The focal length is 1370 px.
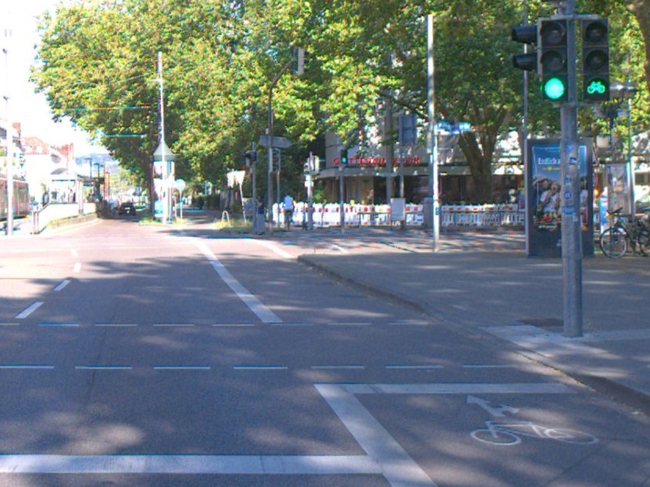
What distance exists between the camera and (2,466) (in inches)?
307

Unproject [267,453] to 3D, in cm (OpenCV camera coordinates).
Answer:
(-36, 124, 850)

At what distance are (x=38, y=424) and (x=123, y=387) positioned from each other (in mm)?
1734

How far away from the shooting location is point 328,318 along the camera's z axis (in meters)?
17.6

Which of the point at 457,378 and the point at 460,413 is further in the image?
the point at 457,378

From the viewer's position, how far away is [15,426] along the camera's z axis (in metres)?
9.15

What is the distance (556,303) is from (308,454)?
34.0 feet

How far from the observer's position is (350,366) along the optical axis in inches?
492

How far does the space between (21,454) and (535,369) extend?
569 cm

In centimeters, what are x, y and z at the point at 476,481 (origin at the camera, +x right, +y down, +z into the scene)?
(83, 126, 772)

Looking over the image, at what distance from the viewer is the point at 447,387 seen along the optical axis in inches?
442

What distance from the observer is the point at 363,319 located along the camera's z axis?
17.4 meters

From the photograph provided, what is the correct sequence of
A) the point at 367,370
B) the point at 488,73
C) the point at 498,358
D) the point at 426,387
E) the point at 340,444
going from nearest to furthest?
the point at 340,444 < the point at 426,387 < the point at 367,370 < the point at 498,358 < the point at 488,73

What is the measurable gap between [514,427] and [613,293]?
10175mm

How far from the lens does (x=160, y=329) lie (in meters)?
15.7

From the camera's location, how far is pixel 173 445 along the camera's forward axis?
28.3 feet

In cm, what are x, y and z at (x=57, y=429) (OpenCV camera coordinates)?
(-177, 119, 902)

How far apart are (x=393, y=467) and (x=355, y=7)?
3435cm

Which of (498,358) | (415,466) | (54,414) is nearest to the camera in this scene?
(415,466)

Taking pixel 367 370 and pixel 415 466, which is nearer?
pixel 415 466

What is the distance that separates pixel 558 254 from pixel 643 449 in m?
20.5

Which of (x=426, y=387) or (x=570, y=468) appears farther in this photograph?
(x=426, y=387)

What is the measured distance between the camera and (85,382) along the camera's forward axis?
441 inches
